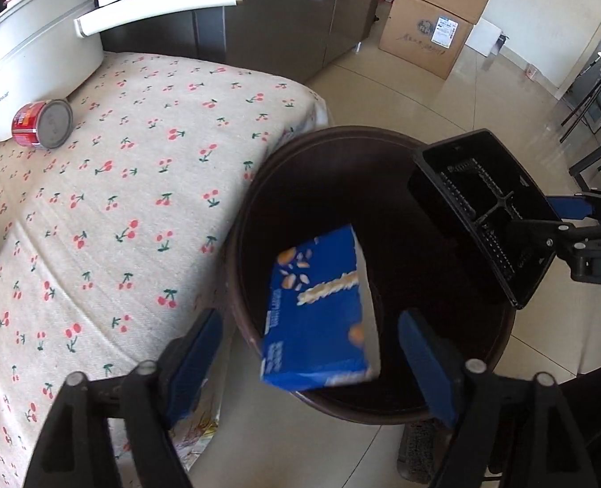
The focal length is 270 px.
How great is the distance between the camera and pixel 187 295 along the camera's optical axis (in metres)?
0.14

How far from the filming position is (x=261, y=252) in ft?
0.71

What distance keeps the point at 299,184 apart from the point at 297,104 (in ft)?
0.24

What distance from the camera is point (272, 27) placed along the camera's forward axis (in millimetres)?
382

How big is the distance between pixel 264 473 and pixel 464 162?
49.6 cm

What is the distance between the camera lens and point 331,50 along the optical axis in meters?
0.66

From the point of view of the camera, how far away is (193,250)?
14.6cm

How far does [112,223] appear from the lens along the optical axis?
5.82 inches

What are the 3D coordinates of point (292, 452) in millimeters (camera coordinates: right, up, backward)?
(-16, -336, -346)

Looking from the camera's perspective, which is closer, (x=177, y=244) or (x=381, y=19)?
(x=177, y=244)

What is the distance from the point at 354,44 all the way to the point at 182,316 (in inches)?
41.20

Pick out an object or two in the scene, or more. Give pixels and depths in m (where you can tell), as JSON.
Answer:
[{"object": "stacked cardboard boxes", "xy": [433, 29], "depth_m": 0.708}, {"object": "pale tiled floor", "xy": [477, 95], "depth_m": 0.866}, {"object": "grey steel fridge", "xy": [277, 16], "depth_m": 0.371}, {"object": "blue cardboard snack box", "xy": [322, 313]}, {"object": "cherry-print tablecloth", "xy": [122, 211], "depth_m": 0.153}, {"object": "round dark-brown plastic bin", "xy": [366, 175], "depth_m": 0.286}]

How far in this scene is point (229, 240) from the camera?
176 millimetres

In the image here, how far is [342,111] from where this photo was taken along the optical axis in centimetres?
65.7

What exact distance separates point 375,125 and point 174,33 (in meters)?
0.53

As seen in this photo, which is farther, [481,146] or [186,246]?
[481,146]

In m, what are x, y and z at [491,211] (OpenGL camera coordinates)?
(0.130, 0.022, -0.152)

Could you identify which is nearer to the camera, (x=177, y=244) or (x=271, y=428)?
(x=177, y=244)
